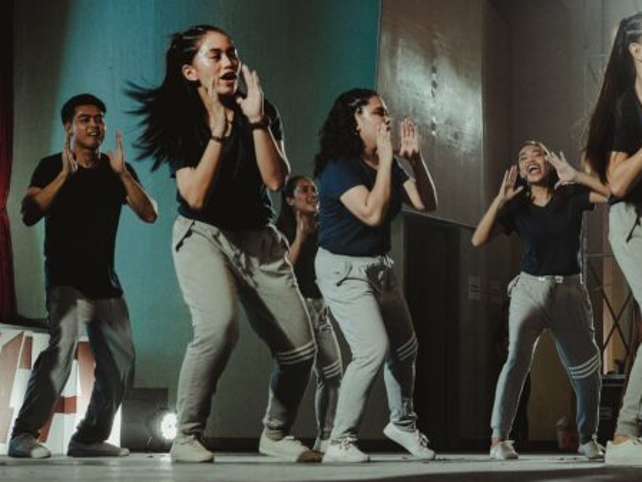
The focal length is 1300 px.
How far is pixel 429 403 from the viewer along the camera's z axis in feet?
41.9

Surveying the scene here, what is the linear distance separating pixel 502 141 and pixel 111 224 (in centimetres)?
1155

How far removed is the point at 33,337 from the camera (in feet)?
28.5

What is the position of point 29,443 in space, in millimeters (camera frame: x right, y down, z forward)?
(-1233, 858, 5594)

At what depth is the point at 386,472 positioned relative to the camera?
13.1 feet

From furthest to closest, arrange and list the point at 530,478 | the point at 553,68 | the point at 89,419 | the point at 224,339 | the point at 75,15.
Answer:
the point at 553,68, the point at 75,15, the point at 89,419, the point at 224,339, the point at 530,478

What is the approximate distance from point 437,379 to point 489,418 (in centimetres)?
93

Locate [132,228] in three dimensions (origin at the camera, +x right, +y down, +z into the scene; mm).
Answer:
(-1426, -93, 9963)

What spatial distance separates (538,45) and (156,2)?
827 centimetres

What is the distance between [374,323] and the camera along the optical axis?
5.50 meters

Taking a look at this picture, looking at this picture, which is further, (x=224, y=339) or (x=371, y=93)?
(x=371, y=93)

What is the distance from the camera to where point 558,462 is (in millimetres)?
5560

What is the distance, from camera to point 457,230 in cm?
1283

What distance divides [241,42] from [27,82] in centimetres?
175

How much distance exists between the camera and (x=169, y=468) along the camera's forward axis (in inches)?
171

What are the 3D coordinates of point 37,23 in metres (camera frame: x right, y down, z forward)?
(-2.25, -1.73, 10.46)

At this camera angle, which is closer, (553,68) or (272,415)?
(272,415)

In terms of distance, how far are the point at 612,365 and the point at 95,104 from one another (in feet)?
40.9

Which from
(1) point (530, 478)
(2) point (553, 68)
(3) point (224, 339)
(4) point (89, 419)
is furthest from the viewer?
(2) point (553, 68)

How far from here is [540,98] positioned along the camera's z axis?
17112mm

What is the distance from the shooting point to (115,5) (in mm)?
10197

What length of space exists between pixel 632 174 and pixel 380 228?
4.09 ft

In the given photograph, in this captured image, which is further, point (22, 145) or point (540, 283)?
point (22, 145)
